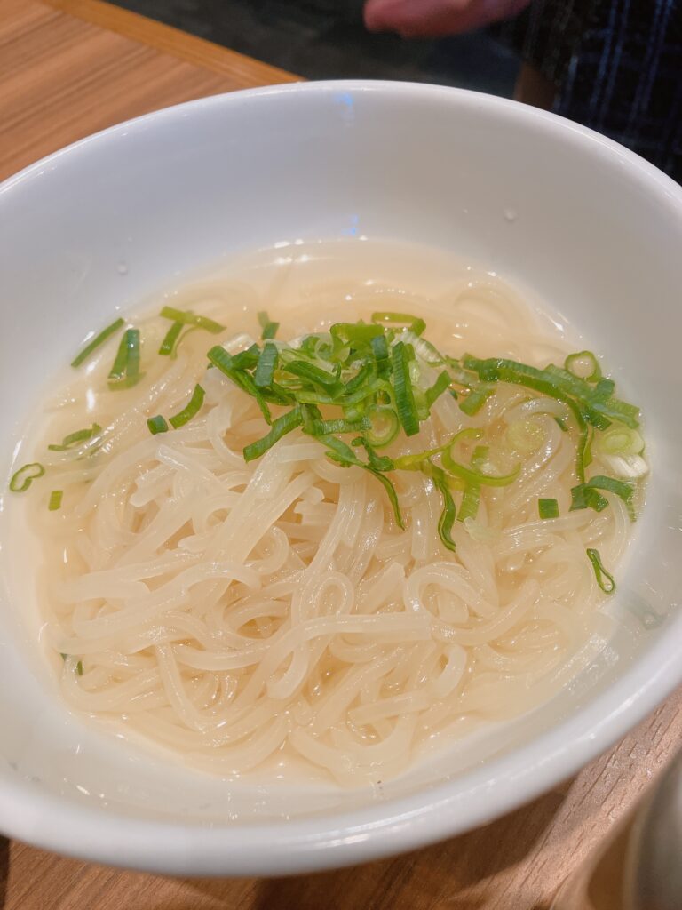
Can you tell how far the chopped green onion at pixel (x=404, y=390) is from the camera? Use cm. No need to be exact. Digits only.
22

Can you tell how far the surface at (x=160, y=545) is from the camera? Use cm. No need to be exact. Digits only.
22

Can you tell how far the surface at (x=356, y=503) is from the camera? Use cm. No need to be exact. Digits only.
22

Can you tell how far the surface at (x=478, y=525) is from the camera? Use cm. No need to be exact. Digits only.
22

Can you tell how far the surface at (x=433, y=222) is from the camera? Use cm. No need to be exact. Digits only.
28

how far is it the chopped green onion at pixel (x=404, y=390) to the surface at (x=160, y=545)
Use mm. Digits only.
59

